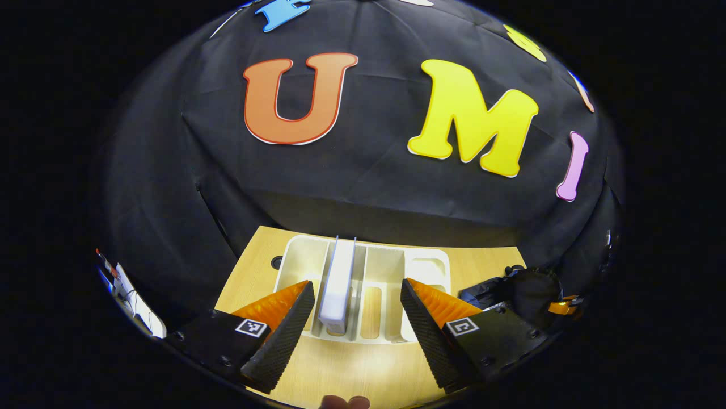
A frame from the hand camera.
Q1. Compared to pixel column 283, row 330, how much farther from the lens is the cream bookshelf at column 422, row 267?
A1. Estimated 0.262 metres.

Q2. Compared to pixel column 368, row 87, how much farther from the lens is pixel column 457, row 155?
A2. Estimated 0.076 metres.

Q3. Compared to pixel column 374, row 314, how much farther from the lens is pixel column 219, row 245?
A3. Estimated 0.225 metres.

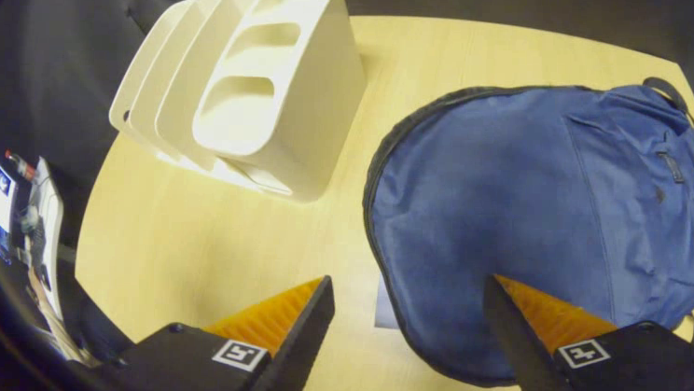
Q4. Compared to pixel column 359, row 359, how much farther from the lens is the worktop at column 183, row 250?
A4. Estimated 0.119 metres.

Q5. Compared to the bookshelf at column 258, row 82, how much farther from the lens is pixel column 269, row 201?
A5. Estimated 0.126 metres.

